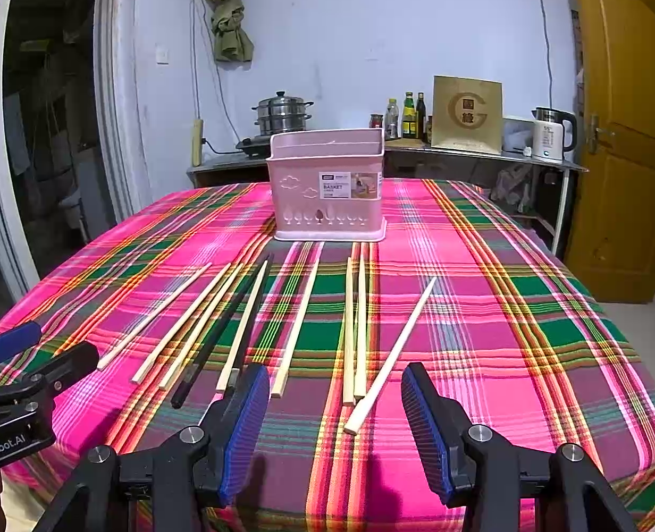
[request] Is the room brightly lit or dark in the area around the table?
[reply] The area around the table is brightly lit.
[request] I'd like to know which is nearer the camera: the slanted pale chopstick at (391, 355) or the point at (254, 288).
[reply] Of the point at (254, 288) and the slanted pale chopstick at (391, 355), the one nearer the lens is the slanted pale chopstick at (391, 355).
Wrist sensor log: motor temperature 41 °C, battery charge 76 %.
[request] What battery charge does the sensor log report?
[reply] The log reports a battery charge of 76 %.
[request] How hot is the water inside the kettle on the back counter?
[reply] The photo can't show the temperature, or even whether there is any water in the kettle.
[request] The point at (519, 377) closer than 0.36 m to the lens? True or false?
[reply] True
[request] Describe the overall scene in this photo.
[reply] A table covered with a bright plaid cloth holds a scattering of pale and dark chopsticks and a pink plastic container. Black gripper jaws with blue pads reach in from the bottom and left edges. Behind the table, a counter with a pot, bottles, a box and a kettle stands against a white wall.
